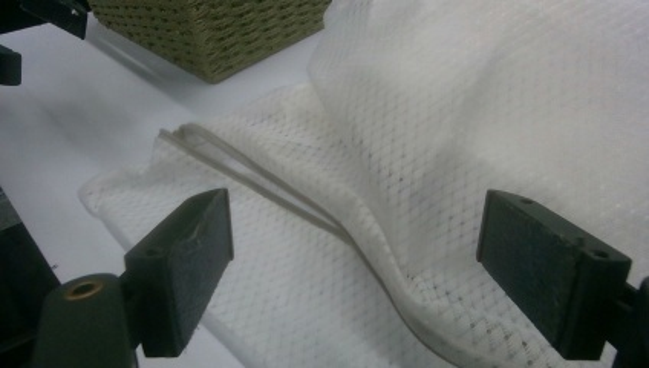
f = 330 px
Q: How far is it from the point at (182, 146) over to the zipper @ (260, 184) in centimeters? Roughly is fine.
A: 8 centimetres.
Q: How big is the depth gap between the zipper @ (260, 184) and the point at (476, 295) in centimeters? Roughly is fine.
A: 7 centimetres.
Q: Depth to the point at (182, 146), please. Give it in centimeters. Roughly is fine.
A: 27 centimetres.
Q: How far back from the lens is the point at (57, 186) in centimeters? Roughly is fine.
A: 26 centimetres.
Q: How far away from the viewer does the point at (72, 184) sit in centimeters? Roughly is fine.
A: 26 centimetres.
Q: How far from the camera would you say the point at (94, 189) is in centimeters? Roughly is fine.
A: 25 centimetres.
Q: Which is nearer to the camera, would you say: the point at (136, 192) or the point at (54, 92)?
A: The point at (136, 192).
